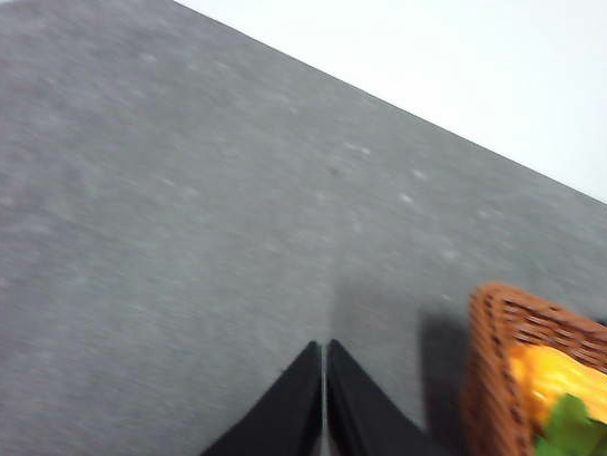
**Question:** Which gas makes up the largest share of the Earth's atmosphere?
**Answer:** Nitrogen

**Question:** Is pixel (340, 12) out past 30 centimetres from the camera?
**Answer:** yes

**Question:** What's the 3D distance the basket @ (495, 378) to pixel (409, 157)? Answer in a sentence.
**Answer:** The estimated distance from pixel (409, 157) to the basket @ (495, 378) is 39.8 centimetres.

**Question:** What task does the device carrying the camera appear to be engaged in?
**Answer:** Possibly approaching a container to pick or place items

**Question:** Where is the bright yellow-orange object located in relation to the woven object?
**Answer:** Inside the woven basket

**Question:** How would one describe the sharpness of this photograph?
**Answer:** Somewhat soft and blurry

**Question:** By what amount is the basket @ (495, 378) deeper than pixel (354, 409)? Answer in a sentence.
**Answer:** Taking pixel (354, 409) as the reference, the basket @ (495, 378) is farther away by 14.1 centimetres.

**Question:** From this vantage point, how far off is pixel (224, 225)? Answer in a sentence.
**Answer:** The depth of pixel (224, 225) is 35.7 centimetres.

